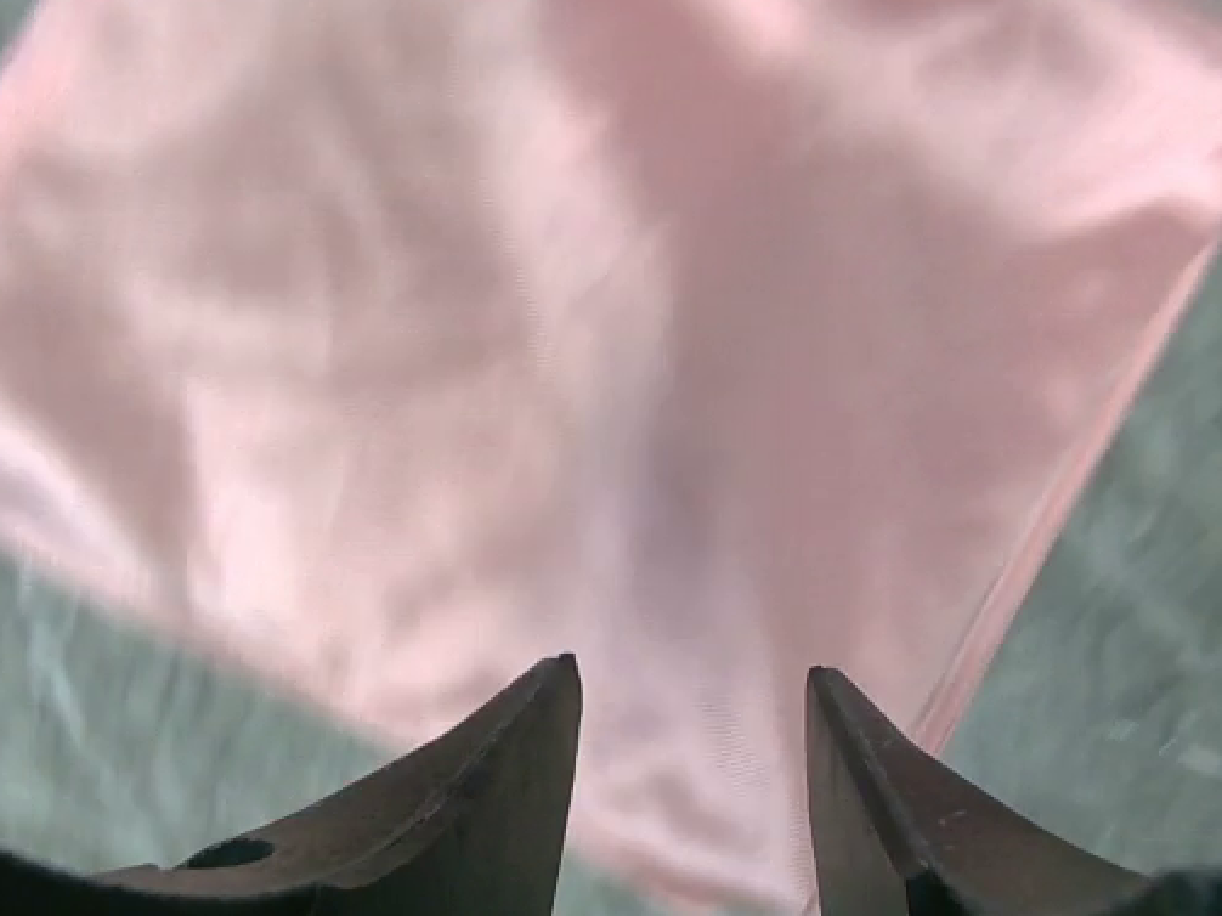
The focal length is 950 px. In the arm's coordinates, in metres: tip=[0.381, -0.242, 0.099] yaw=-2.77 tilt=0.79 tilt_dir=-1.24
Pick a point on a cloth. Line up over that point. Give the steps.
Cloth: at (426, 336)
Where the gripper would land: (692, 614)
Error right in the picture ≈ -0.062 m
Error up in the picture ≈ 0.066 m
Picture right, in the arm's axes = (cos(yaw), sin(yaw)) = (cos(-2.77), sin(-2.77)) = (-0.932, -0.363)
Picture up, in the arm's axes = (-sin(yaw), cos(yaw)) = (0.363, -0.932)
Move = error right × picture right + error up × picture up = -0.062 × (-0.932, -0.363) + 0.066 × (0.363, -0.932) = (0.082, -0.039) m
Target = tip + move = (0.381, -0.242) + (0.082, -0.039) = (0.463, -0.281) m
Length of the move = √(0.082² + (-0.039)²) = 0.091 m
Lined up to begin with (within 0.02 m)? 0.091 ≥ 0.02, so no
